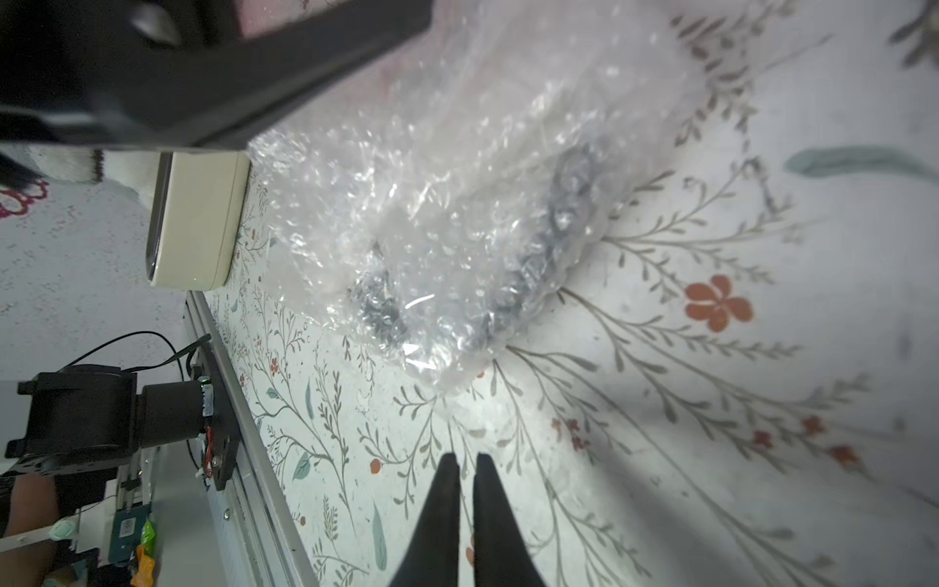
Input: In this image, how far are the gripper's fingertips from the bubble wrap @ (448, 176)?
(A) 3.8 centimeters (B) 8.3 centimeters (C) 18.2 centimeters (D) 40.1 centimeters
Output: B
